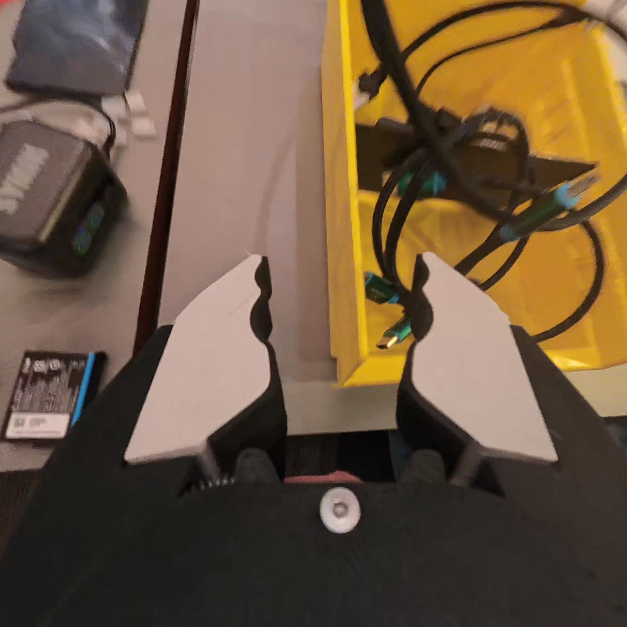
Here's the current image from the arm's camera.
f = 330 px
The depth of the spot at pixel <8, 527> is 85.2 cm.
The spot at pixel <135, 302> sits 23.9 cm from the camera.
In this photo, of the spot at pixel <614, 411> and the spot at pixel <105, 115>, the one closer to the camera is the spot at pixel <105, 115>.
Measured in 3D, the distance from the spot at pixel <135, 302> to the spot at pixel <250, 107> is 18.0 cm.
The camera sees the spot at pixel <128, 86> at a depth of 25.9 cm.
Relative to the camera, the spot at pixel <254, 62> sits at a depth of 27.1 cm.
Relative to the camera, the spot at pixel <250, 107> sits at a depth of 26.4 cm.
